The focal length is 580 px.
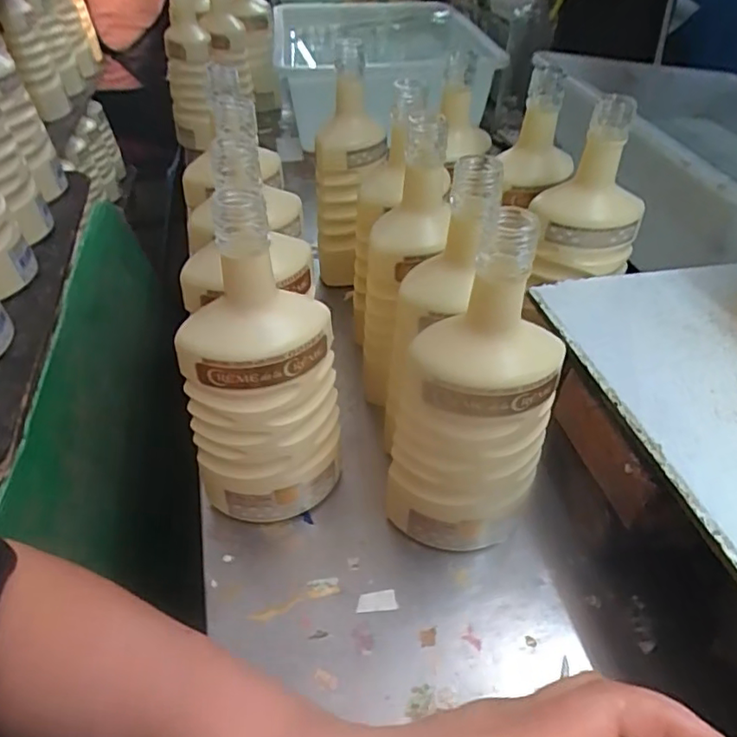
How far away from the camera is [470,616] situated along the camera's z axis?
40.7 centimetres

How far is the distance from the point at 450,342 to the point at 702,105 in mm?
722

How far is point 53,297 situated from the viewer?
646mm

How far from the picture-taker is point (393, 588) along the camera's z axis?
421 mm

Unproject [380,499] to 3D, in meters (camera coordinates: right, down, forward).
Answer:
(0.010, 0.111, 0.488)

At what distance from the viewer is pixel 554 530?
17.97 inches

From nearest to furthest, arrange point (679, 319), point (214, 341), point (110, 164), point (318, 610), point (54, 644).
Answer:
point (54, 644), point (214, 341), point (318, 610), point (679, 319), point (110, 164)

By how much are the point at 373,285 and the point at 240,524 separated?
8.74 inches

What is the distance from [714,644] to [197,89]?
2.613 feet

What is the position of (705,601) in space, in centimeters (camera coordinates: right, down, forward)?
(24.0, 16.6, 41.1)

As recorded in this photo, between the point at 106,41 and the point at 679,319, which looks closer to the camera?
the point at 679,319

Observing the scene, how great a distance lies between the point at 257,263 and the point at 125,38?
90.2 centimetres

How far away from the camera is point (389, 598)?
0.416m

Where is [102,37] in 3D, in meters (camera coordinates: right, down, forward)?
(-0.475, -0.591, 1.029)

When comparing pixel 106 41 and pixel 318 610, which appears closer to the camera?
pixel 318 610

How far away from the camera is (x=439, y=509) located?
0.413 meters

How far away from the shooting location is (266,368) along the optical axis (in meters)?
0.358

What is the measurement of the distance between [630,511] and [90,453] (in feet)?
1.721

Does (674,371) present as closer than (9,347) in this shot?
Yes

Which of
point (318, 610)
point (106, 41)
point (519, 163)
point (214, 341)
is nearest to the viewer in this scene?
point (214, 341)

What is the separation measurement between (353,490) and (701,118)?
2.456 feet

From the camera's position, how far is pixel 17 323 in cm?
61.1

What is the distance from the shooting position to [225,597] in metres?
0.413
